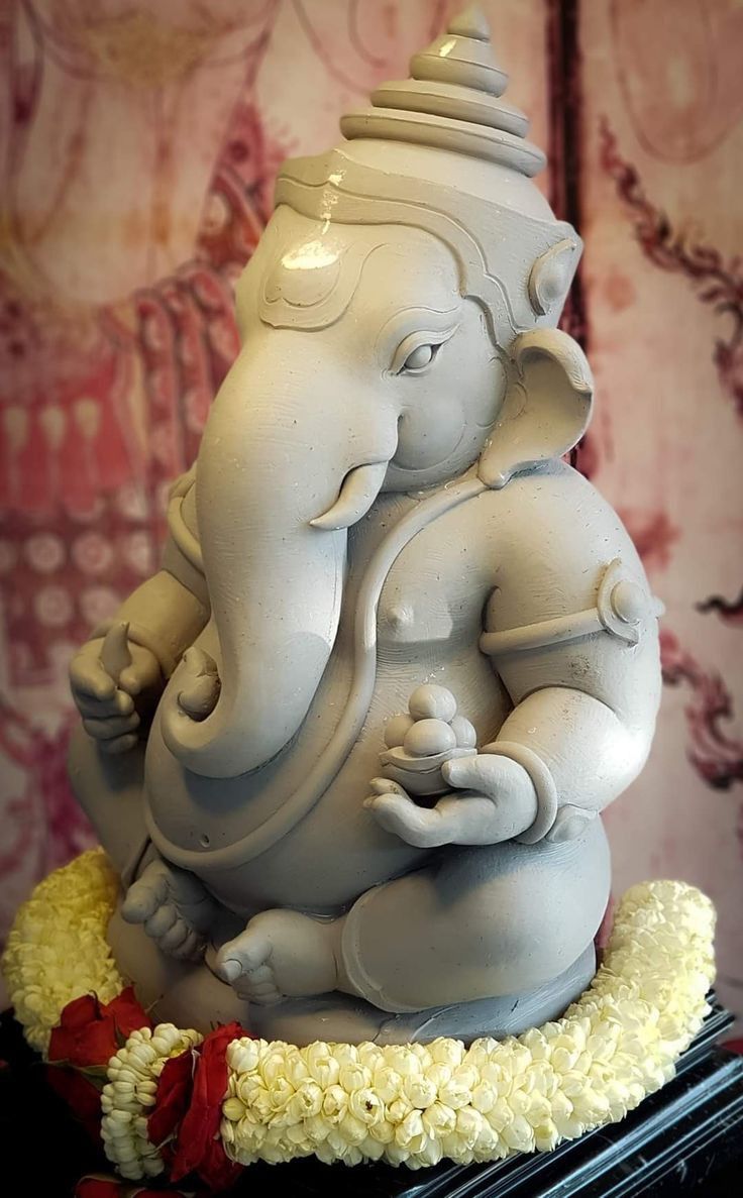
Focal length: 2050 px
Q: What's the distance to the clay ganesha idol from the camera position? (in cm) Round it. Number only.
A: 78
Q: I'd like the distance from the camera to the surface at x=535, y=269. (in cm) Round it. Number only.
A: 78
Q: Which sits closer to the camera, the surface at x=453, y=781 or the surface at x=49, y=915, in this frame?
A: surface at x=453, y=781
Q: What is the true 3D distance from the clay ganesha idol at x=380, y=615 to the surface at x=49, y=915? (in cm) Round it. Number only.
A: 22
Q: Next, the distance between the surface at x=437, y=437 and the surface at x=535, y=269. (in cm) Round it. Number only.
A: 7
